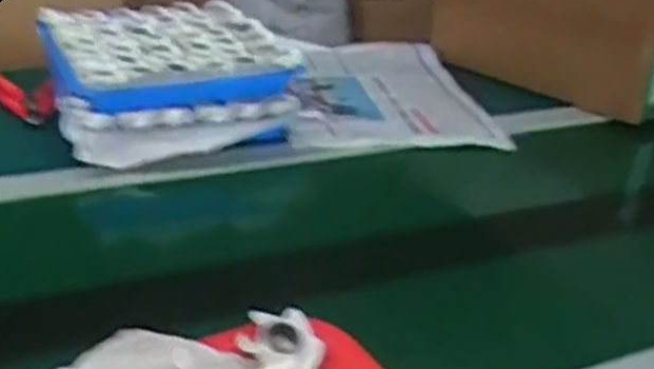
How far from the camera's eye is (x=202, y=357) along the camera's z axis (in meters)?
0.463

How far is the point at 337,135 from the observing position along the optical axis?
98.9cm

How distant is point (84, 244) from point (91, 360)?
1.750ft

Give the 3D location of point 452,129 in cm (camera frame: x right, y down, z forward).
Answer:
(16.0, -7.1, 105.7)

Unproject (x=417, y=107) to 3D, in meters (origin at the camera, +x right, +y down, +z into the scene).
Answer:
(0.122, -0.104, 1.119)

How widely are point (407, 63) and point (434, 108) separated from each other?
135mm

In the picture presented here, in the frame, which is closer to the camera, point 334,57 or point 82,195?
point 82,195

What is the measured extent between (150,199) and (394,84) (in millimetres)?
412

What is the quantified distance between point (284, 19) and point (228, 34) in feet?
4.507

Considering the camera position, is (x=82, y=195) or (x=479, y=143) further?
(x=479, y=143)

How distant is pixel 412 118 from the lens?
1.075m

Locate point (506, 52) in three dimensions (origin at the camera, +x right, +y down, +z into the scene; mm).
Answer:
(301, -222, 1392)

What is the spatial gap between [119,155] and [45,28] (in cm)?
27.8

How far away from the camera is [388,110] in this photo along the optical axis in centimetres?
109.1

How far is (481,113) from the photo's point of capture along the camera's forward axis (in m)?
1.093

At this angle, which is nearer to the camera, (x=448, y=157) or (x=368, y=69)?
(x=448, y=157)

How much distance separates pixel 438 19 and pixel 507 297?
716 millimetres

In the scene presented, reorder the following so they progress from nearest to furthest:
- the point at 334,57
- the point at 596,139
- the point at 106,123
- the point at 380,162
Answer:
the point at 106,123 → the point at 380,162 → the point at 596,139 → the point at 334,57

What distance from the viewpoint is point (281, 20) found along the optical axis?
2.378m

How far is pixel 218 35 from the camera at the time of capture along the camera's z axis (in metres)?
1.036

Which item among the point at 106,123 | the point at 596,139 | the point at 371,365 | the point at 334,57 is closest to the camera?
the point at 371,365

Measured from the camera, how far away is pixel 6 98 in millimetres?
998

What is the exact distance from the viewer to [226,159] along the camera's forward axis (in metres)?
0.929
